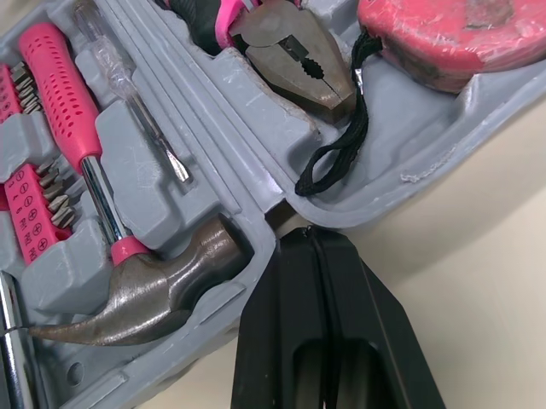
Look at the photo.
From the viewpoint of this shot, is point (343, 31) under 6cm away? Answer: No
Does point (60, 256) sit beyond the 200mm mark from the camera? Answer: No
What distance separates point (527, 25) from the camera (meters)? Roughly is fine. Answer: Around 0.08m.
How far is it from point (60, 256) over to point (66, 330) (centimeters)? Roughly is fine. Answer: 3cm or so.
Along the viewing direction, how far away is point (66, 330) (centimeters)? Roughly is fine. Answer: 11cm from the camera.
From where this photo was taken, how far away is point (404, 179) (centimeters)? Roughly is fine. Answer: The depth is 9cm.
